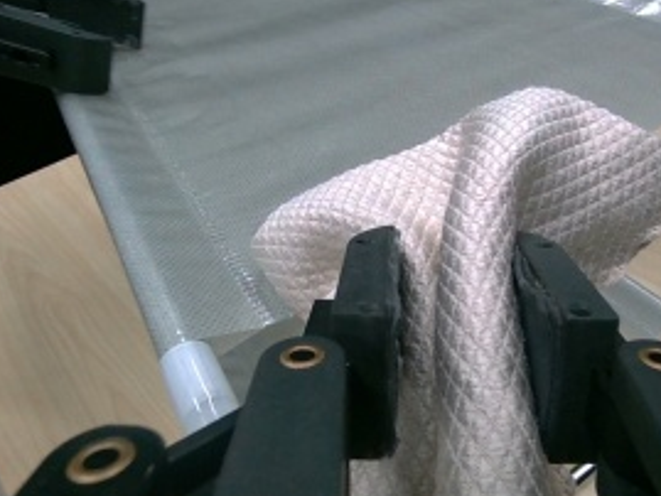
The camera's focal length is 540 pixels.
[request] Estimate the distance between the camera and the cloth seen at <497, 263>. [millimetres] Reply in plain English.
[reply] The cloth seen at <497, 263> is at a depth of 87 millimetres.
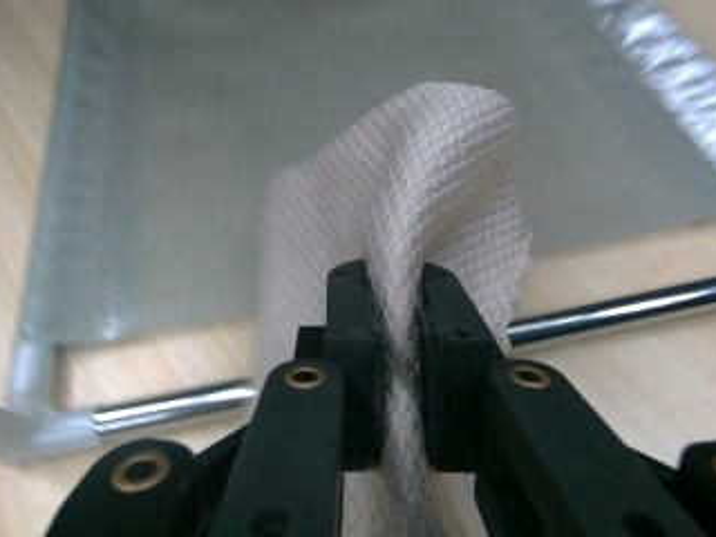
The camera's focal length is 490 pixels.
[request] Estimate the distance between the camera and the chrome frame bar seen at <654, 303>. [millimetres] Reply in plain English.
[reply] The chrome frame bar seen at <654, 303> is at a depth of 159 millimetres.
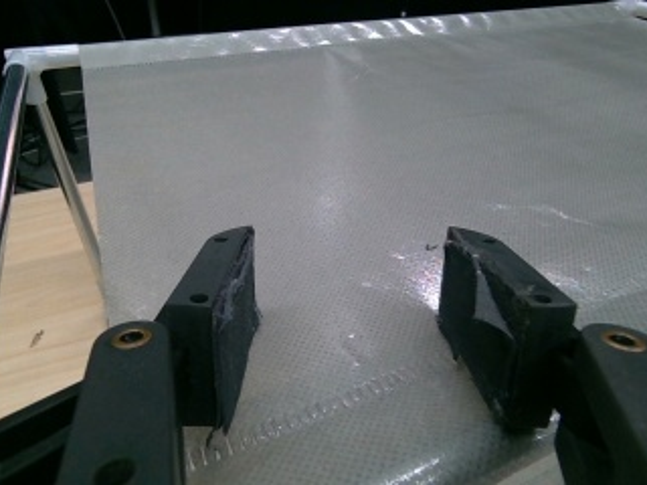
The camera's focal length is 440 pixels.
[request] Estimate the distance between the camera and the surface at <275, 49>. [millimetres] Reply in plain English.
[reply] The surface at <275, 49> is at a depth of 276 millimetres.
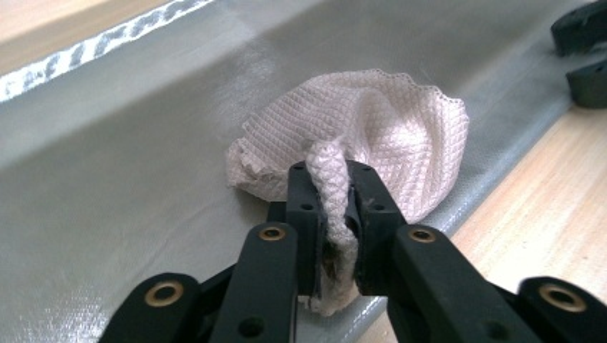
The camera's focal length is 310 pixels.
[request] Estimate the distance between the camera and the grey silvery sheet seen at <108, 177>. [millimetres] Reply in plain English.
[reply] The grey silvery sheet seen at <108, 177> is at a depth of 158 millimetres.
